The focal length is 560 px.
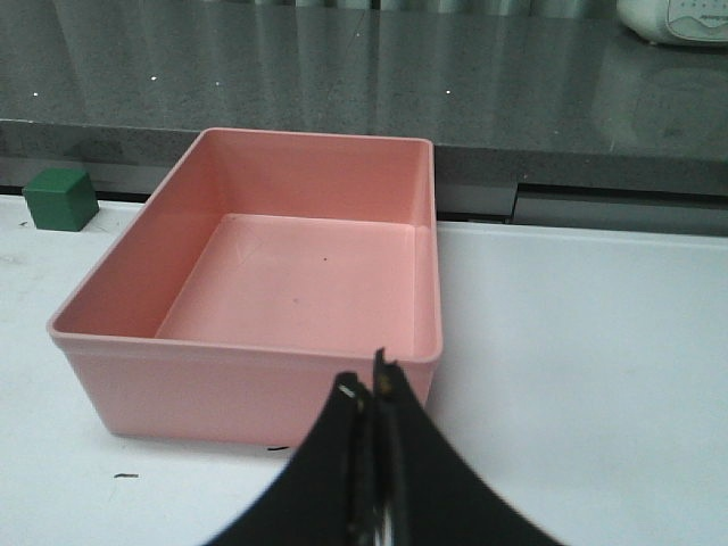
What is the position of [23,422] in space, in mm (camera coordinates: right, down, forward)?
(-246, 119, 413)

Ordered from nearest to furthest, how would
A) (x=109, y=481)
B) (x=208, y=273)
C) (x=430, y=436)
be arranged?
(x=430, y=436)
(x=109, y=481)
(x=208, y=273)

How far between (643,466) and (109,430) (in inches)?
14.88

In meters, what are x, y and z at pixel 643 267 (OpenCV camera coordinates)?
(0.292, 0.008, 0.582)

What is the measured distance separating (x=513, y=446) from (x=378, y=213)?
304mm

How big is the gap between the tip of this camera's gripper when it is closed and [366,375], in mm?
226

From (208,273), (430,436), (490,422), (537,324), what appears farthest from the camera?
(208,273)

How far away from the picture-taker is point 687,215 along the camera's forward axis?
2.060ft

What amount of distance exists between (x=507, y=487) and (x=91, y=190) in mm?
522

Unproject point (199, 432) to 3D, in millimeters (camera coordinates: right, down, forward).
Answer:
(-113, 122, 396)

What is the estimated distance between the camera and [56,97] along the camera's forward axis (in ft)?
2.187

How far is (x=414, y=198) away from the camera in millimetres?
612

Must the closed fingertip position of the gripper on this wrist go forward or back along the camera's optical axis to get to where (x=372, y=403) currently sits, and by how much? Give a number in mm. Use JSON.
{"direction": "back", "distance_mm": 18}

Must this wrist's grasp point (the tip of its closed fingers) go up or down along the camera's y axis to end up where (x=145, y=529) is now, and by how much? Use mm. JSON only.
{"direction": "down", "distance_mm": 136}

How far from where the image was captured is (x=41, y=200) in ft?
1.949

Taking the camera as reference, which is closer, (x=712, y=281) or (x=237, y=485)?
(x=237, y=485)

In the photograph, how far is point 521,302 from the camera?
535mm

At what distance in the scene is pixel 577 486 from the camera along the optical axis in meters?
0.382

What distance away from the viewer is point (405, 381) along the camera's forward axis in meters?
0.106

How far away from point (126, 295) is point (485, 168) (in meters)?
0.384

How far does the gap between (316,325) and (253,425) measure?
13.0 cm

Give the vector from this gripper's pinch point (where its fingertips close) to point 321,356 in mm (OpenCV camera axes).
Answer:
(-26, 26, 218)

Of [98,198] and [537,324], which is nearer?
[537,324]

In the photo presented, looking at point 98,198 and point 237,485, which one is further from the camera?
point 98,198

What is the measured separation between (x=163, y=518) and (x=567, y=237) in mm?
482

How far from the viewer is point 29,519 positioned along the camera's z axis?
1.164ft

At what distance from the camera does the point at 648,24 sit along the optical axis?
904 millimetres
